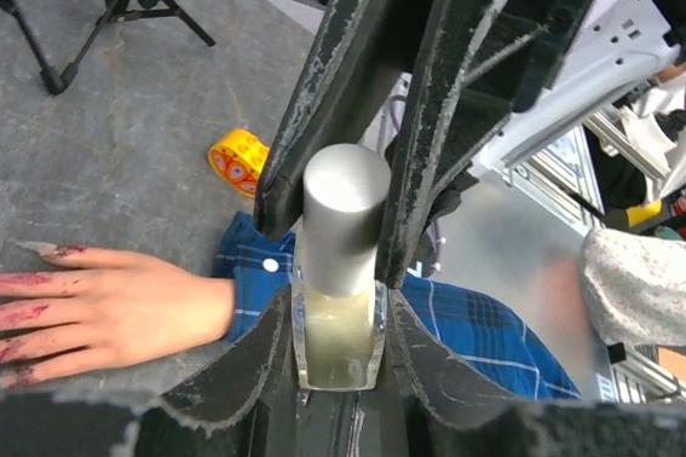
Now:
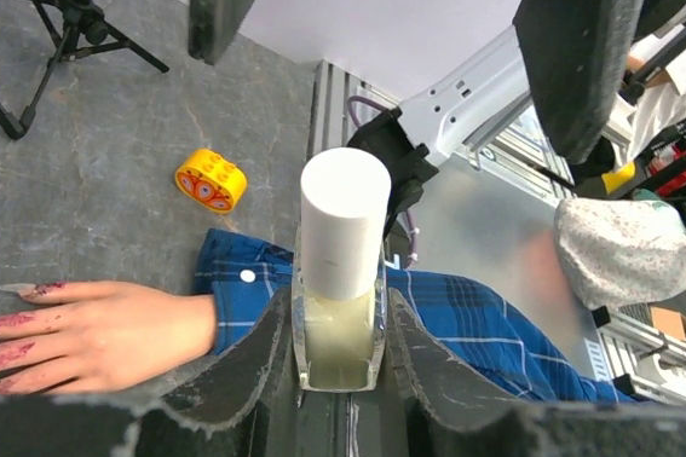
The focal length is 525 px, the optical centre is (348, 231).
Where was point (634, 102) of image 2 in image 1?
[674, 137]
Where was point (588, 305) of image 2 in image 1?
[605, 339]
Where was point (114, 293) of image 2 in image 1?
[134, 264]
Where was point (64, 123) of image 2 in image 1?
[105, 85]
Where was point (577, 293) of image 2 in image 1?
[595, 325]
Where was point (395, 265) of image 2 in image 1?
[416, 273]
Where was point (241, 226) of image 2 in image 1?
hidden
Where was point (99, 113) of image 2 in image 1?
[141, 78]
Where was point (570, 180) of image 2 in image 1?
[600, 209]
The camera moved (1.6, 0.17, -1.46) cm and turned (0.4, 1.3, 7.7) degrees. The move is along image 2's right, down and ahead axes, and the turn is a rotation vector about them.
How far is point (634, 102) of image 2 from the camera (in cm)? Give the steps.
In image 1: (674, 137)
Lens distortion: small
Corrected for the turn = (674, 137) rotated by (-0.4, -1.3, -7.7) degrees = (642, 101)
Disparity in x = 642 - 634 = 8 px, too small to triangulate
Estimated depth ≈ 141.4 cm
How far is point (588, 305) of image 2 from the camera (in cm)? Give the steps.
In image 1: (605, 339)
Lens distortion: small
Corrected for the turn = (605, 339) rotated by (-0.4, -1.3, -7.7) degrees = (603, 307)
Disparity in x = 603 - 588 = 15 px
Pixels from centre = 603 - 348 = 255 px
Depth = (focal length × move right - pixels from centre × move ahead) / disparity = (525 × 1.6 - 255 × (-1.46)) / 15 = (840 - (-372.3)) / 15 = 1212.3 / 15 = 80.8 cm
